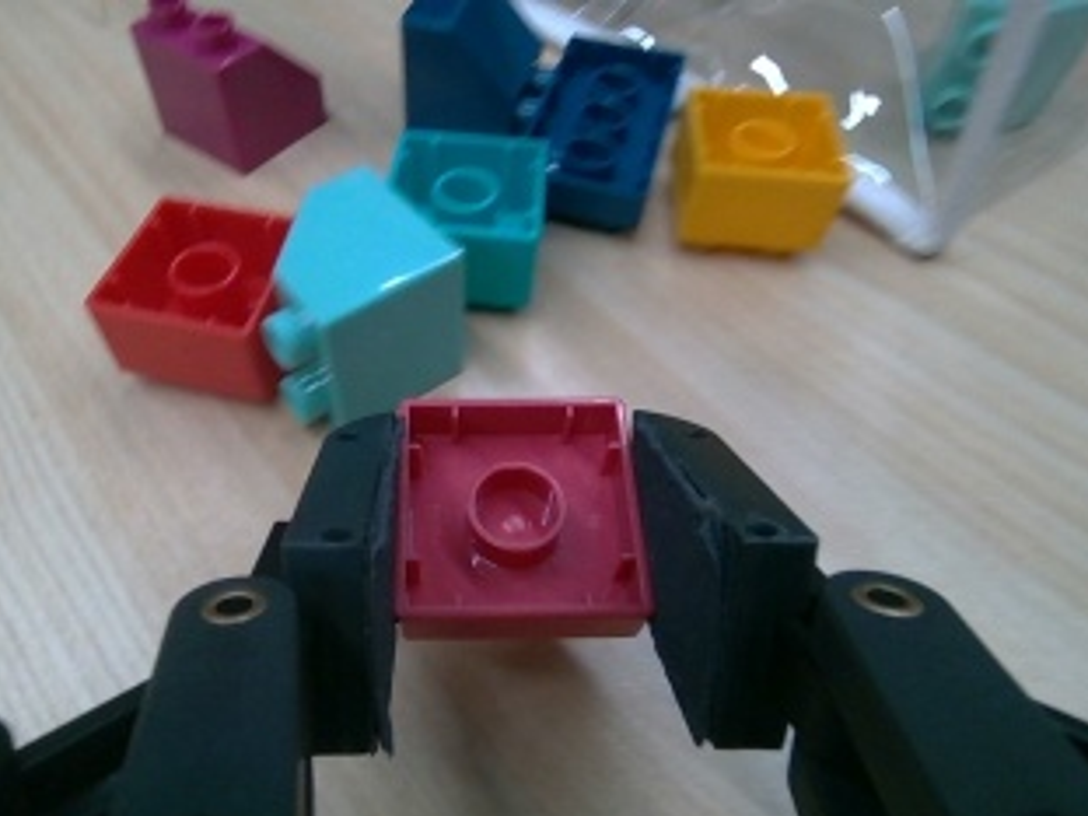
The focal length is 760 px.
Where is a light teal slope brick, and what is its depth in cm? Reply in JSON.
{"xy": [365, 330], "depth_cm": 12.6}
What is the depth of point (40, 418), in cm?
14.7
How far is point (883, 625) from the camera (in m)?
0.060
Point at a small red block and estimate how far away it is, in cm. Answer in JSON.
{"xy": [180, 306], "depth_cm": 14.1}
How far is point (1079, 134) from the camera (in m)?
0.203
